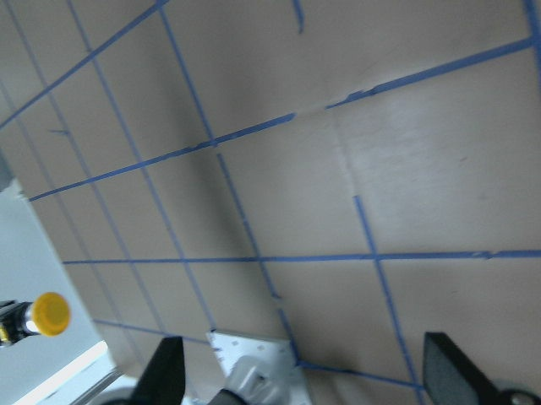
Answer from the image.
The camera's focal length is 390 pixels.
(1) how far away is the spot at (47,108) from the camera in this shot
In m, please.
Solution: 0.992 meters
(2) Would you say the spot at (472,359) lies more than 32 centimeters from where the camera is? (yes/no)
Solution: yes
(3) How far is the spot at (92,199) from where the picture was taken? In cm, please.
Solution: 104.8 centimeters
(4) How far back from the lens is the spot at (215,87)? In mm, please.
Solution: 648 millimeters
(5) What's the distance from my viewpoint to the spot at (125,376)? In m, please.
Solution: 1.439 meters
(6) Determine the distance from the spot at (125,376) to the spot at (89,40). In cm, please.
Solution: 117.8 centimeters
